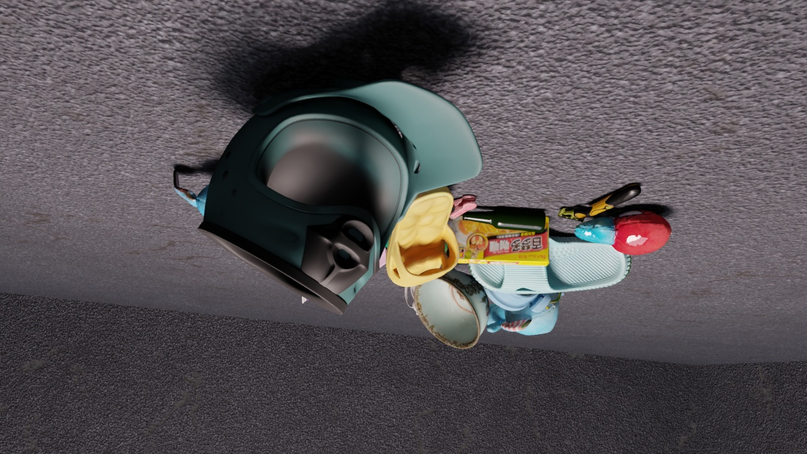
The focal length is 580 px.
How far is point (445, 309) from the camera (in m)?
1.09
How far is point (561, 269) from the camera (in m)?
0.95
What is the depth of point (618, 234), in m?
0.81
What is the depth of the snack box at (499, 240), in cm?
91.6
